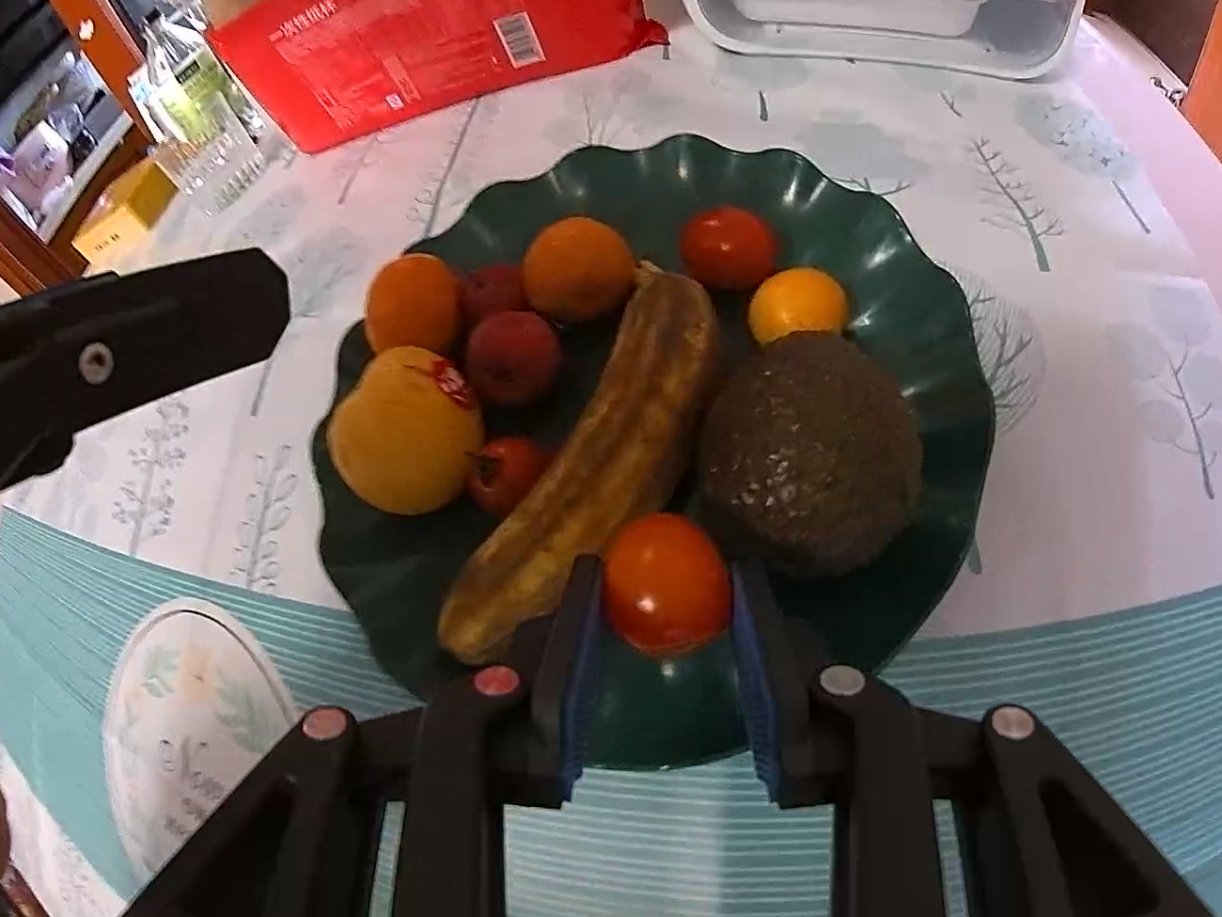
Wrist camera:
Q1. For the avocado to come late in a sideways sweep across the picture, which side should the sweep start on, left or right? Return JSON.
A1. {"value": "left"}

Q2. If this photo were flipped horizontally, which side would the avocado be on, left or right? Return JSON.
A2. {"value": "left"}

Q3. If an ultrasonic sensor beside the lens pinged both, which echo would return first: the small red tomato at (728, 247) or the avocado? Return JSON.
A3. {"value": "the avocado"}

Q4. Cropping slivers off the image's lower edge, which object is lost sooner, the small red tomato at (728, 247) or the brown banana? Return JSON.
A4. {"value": "the brown banana"}

